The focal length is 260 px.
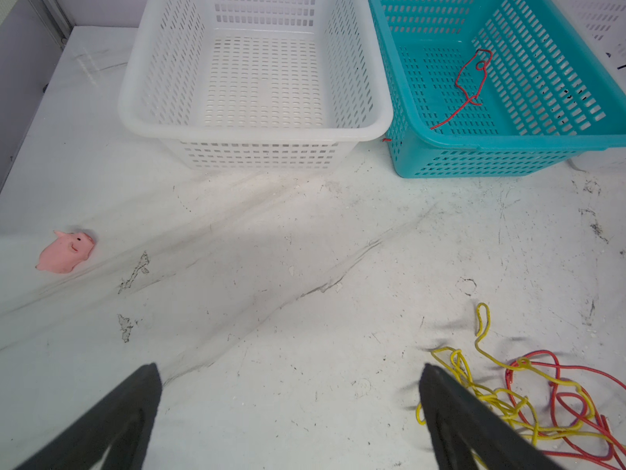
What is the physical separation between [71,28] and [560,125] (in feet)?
2.557

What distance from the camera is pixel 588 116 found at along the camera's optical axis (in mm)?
343

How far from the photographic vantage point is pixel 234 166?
31.6 cm

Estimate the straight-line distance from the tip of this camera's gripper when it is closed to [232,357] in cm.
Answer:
18.8

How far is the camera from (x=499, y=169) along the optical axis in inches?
14.06

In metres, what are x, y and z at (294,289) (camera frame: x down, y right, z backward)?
(0.056, -0.022, -0.291)

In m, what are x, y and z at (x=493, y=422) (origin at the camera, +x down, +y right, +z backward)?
(0.044, 0.046, -0.072)

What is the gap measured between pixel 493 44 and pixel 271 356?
561 millimetres

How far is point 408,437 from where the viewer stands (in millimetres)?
253

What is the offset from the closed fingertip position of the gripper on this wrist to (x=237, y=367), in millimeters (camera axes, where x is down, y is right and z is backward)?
(71, -66, -160)

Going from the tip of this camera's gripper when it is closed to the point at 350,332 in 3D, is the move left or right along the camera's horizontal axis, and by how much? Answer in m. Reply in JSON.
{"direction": "right", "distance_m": 0.046}

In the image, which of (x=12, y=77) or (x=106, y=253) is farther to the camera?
(x=12, y=77)

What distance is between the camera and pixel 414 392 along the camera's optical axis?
26.9 cm

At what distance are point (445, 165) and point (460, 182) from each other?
2.53 inches

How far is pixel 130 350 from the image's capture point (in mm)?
245

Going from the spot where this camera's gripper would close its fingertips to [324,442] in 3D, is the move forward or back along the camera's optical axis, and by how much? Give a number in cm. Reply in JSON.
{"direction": "forward", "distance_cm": 14.7}

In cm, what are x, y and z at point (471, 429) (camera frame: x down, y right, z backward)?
(4.8, 4.2, -7.5)

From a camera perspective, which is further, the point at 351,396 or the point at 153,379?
the point at 351,396

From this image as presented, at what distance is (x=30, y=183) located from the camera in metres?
0.295

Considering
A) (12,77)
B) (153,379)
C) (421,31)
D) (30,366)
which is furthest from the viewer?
(421,31)

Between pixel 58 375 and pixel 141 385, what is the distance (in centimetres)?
24.8

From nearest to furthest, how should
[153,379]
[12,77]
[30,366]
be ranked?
[153,379] < [30,366] < [12,77]

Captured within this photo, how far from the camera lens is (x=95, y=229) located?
28.5 centimetres

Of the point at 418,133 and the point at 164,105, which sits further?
the point at 164,105

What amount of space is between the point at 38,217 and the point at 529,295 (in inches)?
22.70

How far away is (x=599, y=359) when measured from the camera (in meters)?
0.310

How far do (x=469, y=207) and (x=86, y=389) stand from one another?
1.534ft
